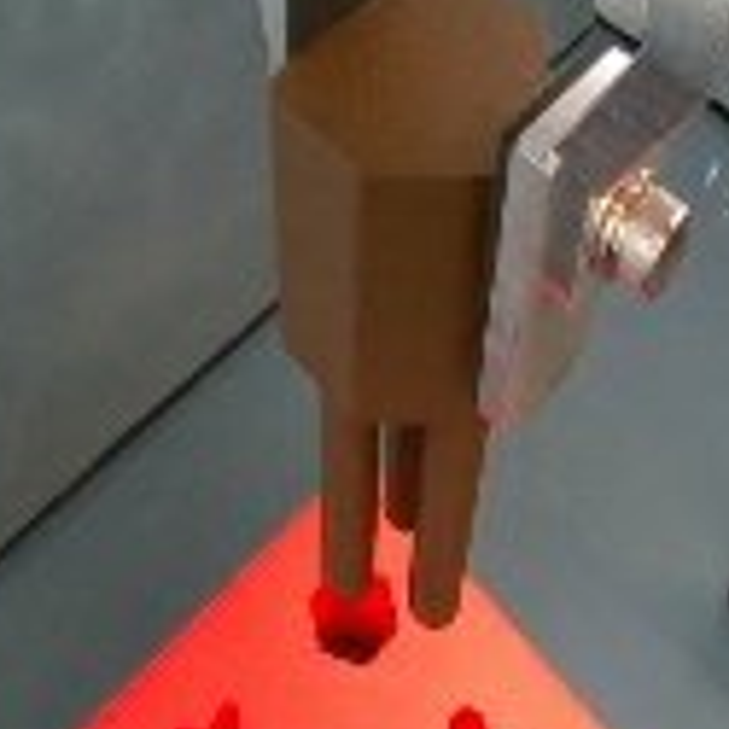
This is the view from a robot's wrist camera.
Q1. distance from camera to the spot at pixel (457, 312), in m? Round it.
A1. about 0.14m

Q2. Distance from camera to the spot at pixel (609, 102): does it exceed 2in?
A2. yes

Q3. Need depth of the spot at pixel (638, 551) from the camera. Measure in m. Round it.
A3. about 0.43m

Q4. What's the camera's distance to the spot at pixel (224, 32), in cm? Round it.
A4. about 47cm

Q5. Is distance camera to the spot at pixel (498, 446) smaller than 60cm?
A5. yes

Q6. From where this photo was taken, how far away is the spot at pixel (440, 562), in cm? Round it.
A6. about 19cm

